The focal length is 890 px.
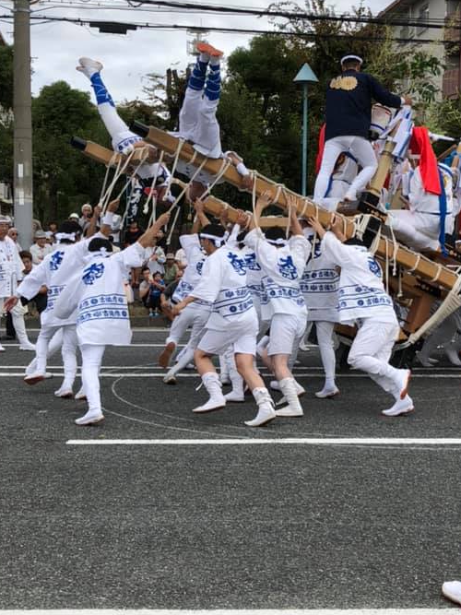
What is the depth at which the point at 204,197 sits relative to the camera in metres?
9.78

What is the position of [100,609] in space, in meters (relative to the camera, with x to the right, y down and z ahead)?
(-0.56, 1.31, 3.84)

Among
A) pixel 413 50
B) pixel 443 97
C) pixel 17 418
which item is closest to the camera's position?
pixel 17 418

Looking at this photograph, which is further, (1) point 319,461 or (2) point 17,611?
(1) point 319,461

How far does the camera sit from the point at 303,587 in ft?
13.4

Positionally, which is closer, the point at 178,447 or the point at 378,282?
the point at 178,447

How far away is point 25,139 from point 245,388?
9198 millimetres

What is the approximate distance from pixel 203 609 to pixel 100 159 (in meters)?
6.47

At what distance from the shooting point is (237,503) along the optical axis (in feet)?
17.8

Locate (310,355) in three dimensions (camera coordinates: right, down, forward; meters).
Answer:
(1.17, 0.70, 12.98)

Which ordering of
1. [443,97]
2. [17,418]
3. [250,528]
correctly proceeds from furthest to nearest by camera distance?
[443,97], [17,418], [250,528]

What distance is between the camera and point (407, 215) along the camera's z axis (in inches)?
425

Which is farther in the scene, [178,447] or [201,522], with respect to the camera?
[178,447]

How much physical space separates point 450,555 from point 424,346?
297 inches

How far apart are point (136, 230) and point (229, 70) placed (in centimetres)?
2445

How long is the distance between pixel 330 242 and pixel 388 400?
5.98ft

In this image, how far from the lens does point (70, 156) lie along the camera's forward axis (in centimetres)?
3249

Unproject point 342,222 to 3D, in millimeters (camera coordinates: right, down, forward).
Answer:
(1271, -962, 10034)

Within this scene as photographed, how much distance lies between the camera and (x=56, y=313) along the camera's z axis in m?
8.89

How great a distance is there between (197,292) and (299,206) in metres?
2.30

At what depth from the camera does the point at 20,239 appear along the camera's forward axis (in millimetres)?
16850

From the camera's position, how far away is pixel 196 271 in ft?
34.7

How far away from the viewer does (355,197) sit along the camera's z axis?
10555mm
